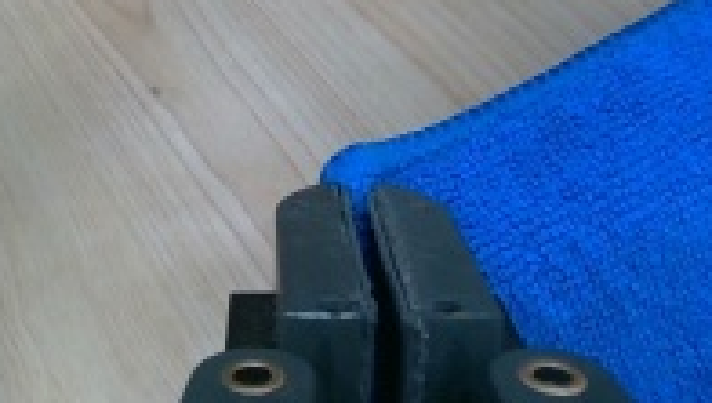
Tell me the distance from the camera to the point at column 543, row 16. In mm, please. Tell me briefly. About 241 millimetres.
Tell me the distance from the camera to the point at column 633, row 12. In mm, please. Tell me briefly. Estimated at 244 millimetres.
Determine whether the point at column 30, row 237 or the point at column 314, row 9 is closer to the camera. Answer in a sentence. The point at column 30, row 237 is nearer the lens.
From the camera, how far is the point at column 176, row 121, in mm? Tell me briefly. About 208 millimetres.
